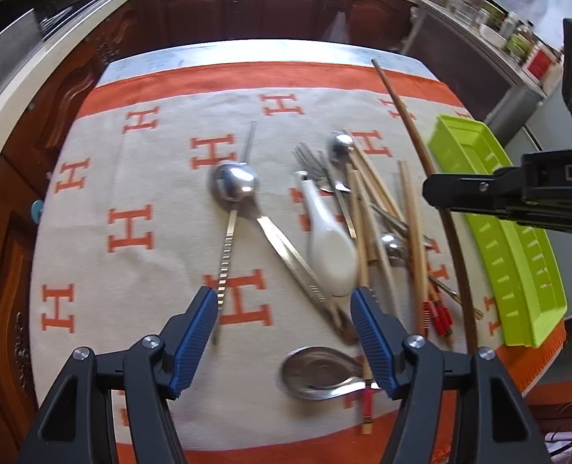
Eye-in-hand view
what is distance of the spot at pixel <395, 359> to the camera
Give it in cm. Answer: 6.9 centimeters.
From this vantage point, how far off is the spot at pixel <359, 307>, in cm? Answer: 10.2 centimeters.
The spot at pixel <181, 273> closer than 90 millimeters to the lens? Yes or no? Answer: No.
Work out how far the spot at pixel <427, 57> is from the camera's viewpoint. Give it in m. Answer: 0.750 meters.
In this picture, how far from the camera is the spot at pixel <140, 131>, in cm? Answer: 24.9 centimeters.
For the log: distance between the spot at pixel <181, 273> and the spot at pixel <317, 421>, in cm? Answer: 15.8 centimeters.
